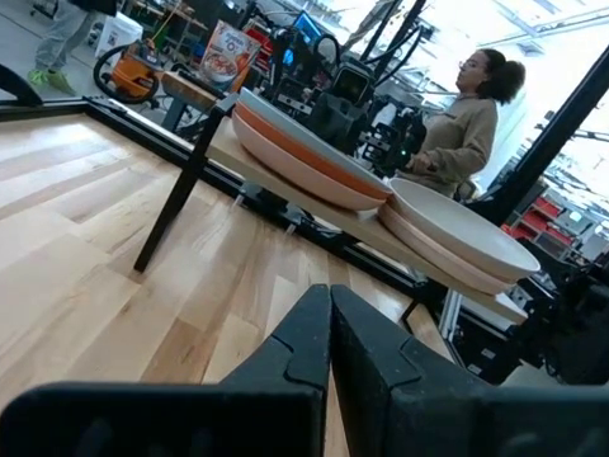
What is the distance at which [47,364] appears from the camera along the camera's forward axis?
0.865 feet

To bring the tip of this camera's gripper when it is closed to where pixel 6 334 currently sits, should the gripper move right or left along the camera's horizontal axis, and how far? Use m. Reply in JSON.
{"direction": "left", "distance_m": 0.206}

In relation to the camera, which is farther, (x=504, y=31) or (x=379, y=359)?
(x=504, y=31)

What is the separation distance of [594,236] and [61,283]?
17.417ft

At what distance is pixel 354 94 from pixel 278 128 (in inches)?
9.99

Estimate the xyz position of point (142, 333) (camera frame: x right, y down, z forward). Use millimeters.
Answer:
(-135, 87, 337)

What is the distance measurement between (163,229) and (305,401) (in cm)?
38.8

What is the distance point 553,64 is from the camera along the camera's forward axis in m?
4.392

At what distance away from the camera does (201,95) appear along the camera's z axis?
1.675 m

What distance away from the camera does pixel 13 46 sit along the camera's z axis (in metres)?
3.572

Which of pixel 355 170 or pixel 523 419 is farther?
pixel 355 170

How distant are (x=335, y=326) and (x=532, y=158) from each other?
29.66 inches

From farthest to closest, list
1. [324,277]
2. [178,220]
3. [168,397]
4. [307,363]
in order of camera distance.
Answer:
[324,277] → [178,220] → [307,363] → [168,397]

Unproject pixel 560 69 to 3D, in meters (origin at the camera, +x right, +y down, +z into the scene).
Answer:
(2.695, -1.680, 4.362)

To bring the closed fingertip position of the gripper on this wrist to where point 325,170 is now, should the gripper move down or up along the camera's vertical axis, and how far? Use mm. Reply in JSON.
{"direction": "up", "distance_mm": 73}

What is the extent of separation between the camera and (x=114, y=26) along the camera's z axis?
4726mm

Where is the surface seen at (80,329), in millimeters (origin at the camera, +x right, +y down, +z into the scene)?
(-169, 76, 304)

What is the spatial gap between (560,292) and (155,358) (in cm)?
81.0

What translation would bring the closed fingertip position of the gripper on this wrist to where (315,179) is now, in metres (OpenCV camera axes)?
(0.002, -0.065, 0.272)

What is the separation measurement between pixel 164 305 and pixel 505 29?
5259mm

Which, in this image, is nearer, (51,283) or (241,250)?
(51,283)

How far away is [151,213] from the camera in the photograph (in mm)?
527

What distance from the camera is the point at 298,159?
375 mm

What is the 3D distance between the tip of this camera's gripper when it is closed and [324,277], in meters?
0.554

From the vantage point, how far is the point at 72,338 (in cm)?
29.4

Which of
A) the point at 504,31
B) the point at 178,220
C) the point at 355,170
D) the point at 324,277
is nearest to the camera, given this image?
the point at 355,170

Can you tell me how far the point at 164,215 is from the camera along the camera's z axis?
389 millimetres
